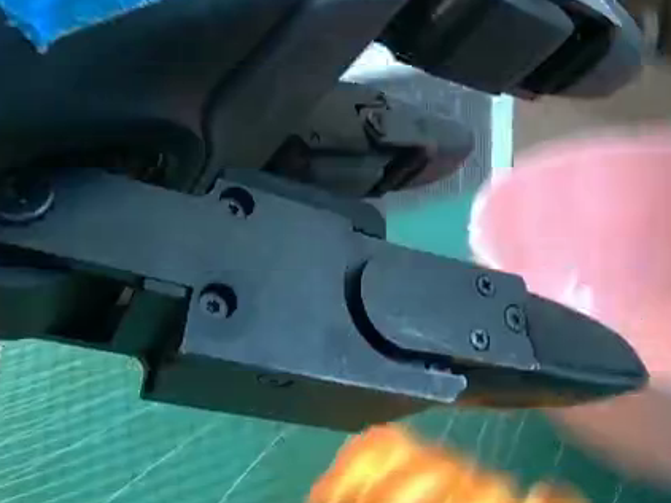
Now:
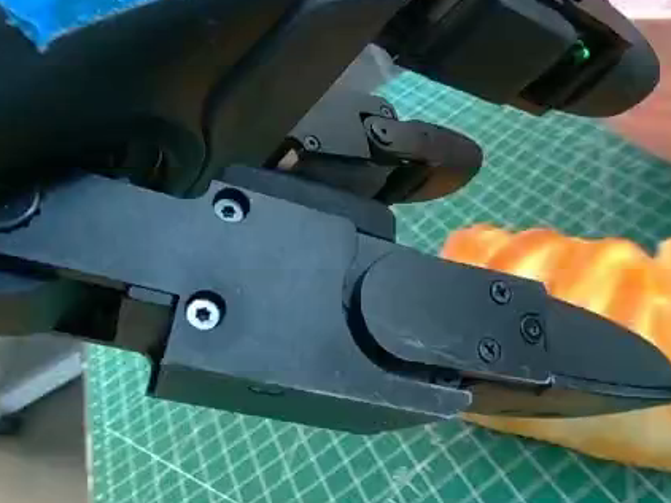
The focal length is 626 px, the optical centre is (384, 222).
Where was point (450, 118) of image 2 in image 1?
hidden
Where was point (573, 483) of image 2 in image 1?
out of view
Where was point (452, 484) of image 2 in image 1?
out of view
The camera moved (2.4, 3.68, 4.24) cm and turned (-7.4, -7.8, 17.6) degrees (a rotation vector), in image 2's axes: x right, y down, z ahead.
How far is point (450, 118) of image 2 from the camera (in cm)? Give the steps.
Match in image 1: hidden, so can't triangulate
Depth by eye ~ 34.6 cm
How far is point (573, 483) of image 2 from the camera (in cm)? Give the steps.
Match in image 1: out of view, so can't triangulate
Depth by eye ~ 17.0 cm
